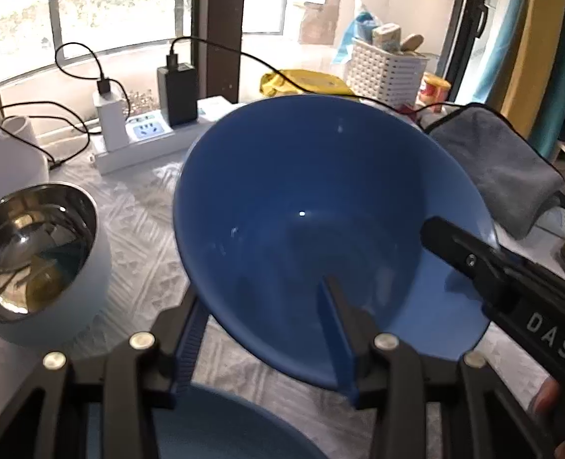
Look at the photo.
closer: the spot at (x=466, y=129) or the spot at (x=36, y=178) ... the spot at (x=36, y=178)
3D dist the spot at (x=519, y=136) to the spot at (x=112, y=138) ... 56.4 cm
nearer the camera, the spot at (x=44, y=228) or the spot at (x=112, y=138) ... the spot at (x=44, y=228)
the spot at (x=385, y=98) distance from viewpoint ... 41.0 cm
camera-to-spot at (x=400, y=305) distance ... 16.5 cm
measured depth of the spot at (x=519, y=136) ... 35.8 cm
